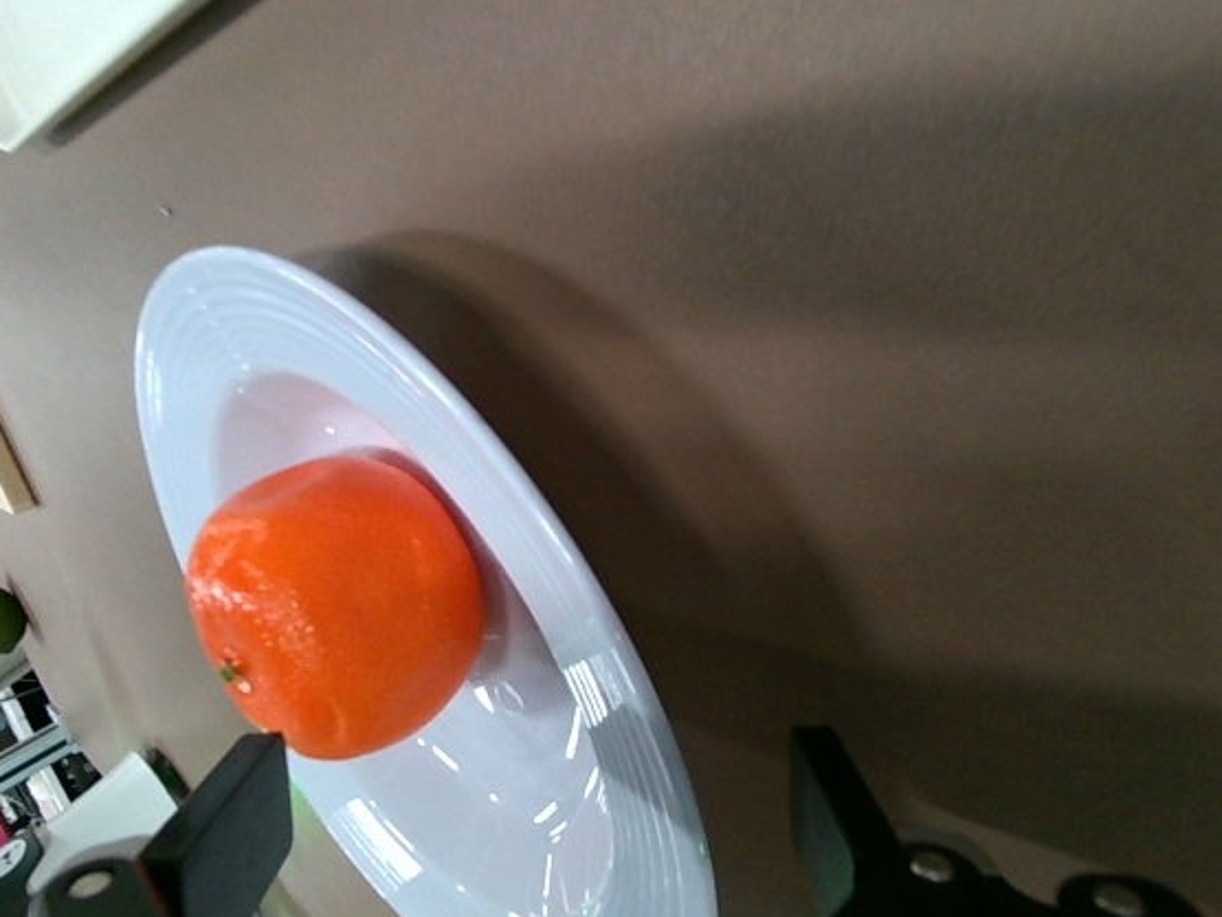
Would the orange at (337, 605) turn out too wide for fingers spreading to 0.03 metres? True or false?
true
What 3D move in camera directions (left/right, up/down, forward/back) takes the plate at (532, 823) to the position of the orange at (337, 605)?
left: 0.037 metres, up: 0.067 metres and back: 0.047 metres
